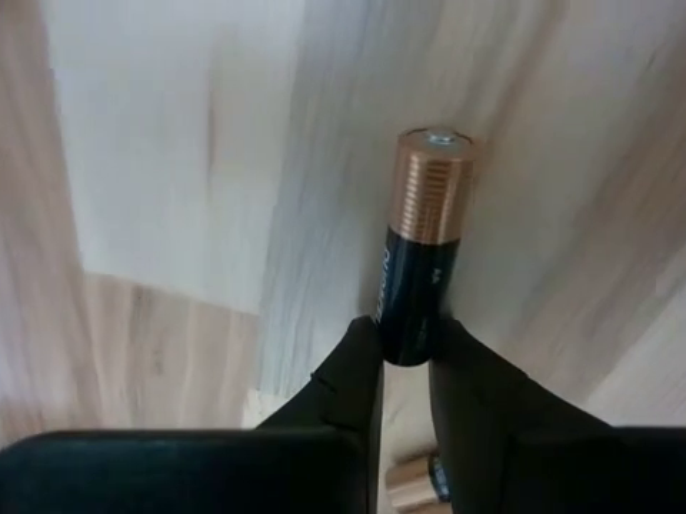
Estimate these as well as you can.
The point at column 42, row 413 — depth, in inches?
5.9 inches
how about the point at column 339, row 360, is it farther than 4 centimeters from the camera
Yes
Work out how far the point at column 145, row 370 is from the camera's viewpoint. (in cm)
13.1 centimeters
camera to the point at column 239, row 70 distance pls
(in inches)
3.2 inches
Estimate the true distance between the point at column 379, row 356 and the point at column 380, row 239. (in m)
0.025 meters
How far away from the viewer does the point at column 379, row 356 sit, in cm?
8.4 centimeters
